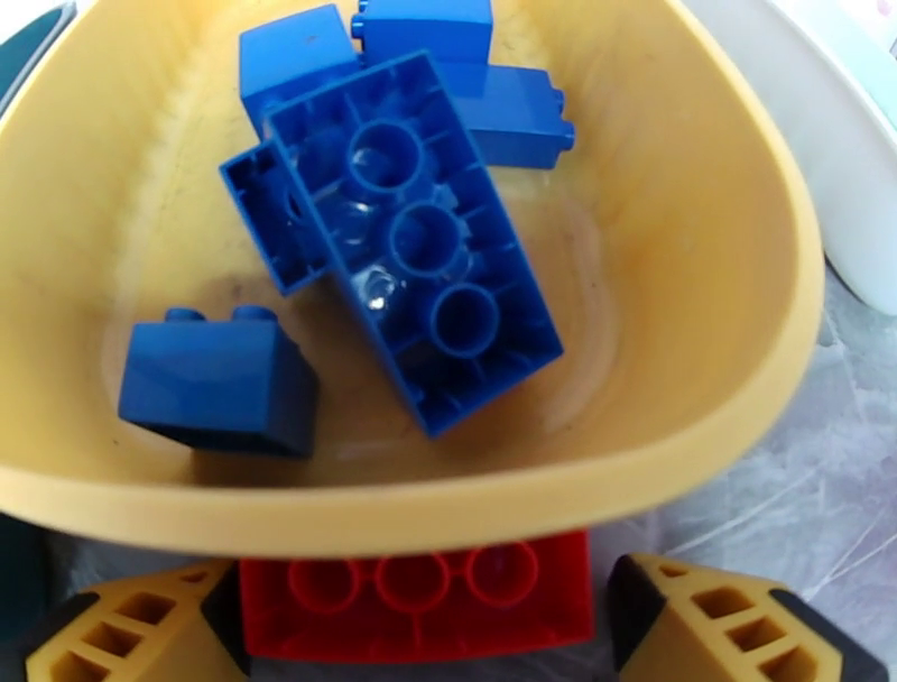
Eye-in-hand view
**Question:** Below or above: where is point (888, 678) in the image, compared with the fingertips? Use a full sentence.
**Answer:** In the image, point (888, 678) is below the fingertips.

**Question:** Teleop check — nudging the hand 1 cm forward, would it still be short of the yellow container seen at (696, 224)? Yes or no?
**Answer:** Yes

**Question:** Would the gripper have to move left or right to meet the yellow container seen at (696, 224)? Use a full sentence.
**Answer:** To bring the tool in line with the yellow container seen at (696, 224), nudge it right.

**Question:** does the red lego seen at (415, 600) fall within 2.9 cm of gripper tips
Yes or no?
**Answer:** Yes

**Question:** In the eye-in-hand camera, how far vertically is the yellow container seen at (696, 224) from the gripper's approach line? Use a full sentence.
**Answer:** The gripper's vertical error to the yellow container seen at (696, 224), expressed in its own frame, is 7.0 cm up.

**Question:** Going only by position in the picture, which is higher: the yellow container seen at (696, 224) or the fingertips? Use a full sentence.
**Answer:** The yellow container seen at (696, 224) is higher in the picture.

